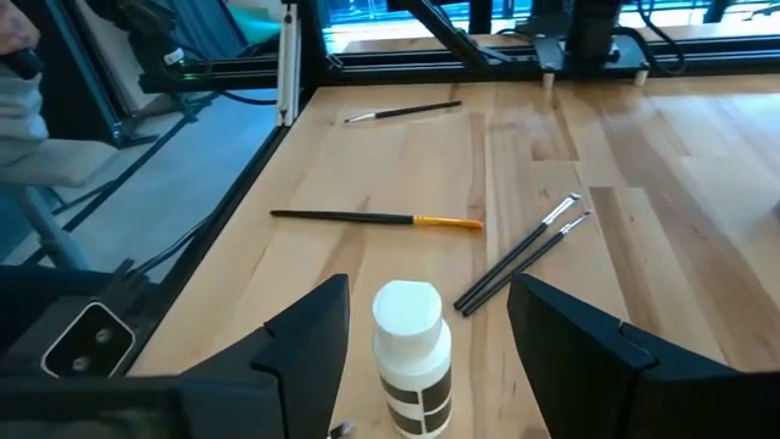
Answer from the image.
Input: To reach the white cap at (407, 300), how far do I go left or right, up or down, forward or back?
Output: 0.7 cm left / 2.7 cm down / 3.6 cm forward
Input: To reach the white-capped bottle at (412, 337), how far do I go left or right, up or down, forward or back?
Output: 0.5 cm left / 3.4 cm down / 2.3 cm forward
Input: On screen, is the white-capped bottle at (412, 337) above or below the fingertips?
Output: below
